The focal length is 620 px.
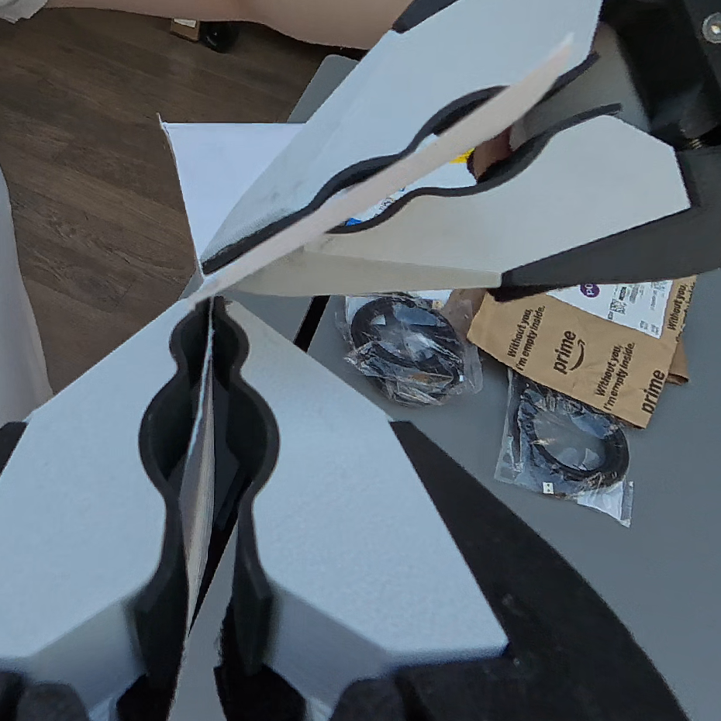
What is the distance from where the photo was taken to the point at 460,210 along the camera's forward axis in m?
0.142

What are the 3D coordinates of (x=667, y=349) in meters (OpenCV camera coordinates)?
(0.363, -0.014, 0.891)

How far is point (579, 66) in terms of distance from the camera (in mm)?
156

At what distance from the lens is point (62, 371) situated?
62.79 inches

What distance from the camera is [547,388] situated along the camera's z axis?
83.5cm

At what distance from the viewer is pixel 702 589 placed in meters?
0.765

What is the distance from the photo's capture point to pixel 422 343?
31.38 inches

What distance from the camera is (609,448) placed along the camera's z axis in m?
0.820

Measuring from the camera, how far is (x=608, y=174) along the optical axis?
147mm

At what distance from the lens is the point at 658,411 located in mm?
894
